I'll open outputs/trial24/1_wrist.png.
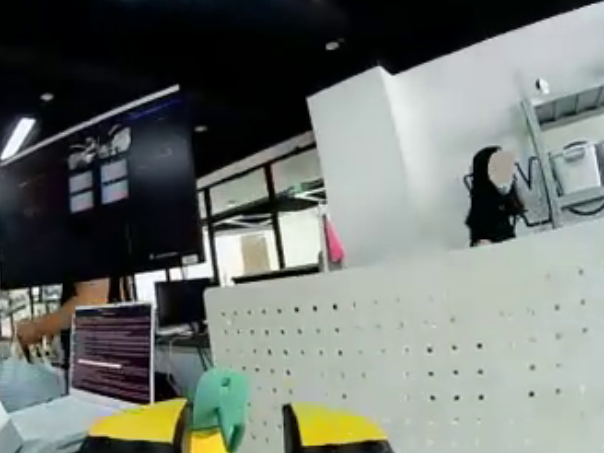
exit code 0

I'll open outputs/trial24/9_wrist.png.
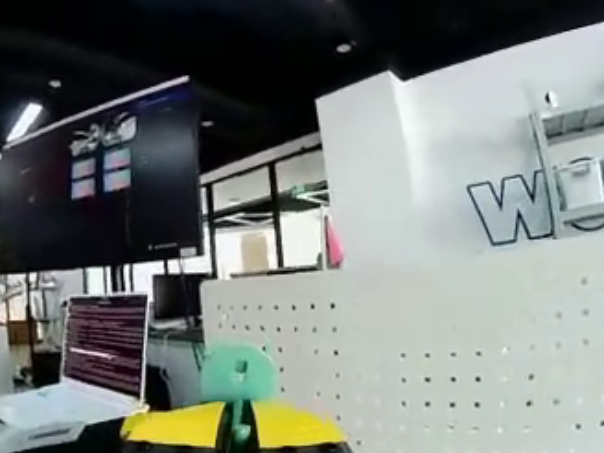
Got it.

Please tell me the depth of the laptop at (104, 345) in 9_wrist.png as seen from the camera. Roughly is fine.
The laptop at (104, 345) in 9_wrist.png is at a depth of 76 centimeters.
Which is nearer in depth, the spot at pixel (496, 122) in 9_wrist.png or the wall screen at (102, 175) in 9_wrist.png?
Comparing how far the spot at pixel (496, 122) in 9_wrist.png and the wall screen at (102, 175) in 9_wrist.png are from the camera, the nearer is the wall screen at (102, 175) in 9_wrist.png.
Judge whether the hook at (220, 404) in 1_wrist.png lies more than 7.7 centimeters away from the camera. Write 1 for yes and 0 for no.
1
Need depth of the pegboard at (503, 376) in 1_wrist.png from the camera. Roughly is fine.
The pegboard at (503, 376) in 1_wrist.png sits 31 centimeters from the camera.
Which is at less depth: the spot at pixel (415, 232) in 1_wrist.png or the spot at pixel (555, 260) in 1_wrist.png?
Looking at the spot at pixel (415, 232) in 1_wrist.png and the spot at pixel (555, 260) in 1_wrist.png, the camera sits closer to the spot at pixel (555, 260) in 1_wrist.png.
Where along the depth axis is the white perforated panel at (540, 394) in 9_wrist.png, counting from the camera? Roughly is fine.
By my estimate, the white perforated panel at (540, 394) in 9_wrist.png is 28 centimeters from the camera.
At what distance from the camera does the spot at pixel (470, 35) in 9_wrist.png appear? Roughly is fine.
The spot at pixel (470, 35) in 9_wrist.png sits 264 centimeters from the camera.
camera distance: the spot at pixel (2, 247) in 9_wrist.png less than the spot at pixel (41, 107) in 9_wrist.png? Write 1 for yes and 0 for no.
1
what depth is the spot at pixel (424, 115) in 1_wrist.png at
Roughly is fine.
The z-distance from the camera to the spot at pixel (424, 115) in 1_wrist.png is 286 centimeters.
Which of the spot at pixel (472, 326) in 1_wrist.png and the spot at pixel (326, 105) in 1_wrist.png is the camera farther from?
Comparing how far the spot at pixel (472, 326) in 1_wrist.png and the spot at pixel (326, 105) in 1_wrist.png are from the camera, the farther is the spot at pixel (326, 105) in 1_wrist.png.
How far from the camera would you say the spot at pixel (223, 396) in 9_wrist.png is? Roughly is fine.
The spot at pixel (223, 396) in 9_wrist.png lies at roughly 12 centimeters from the camera.
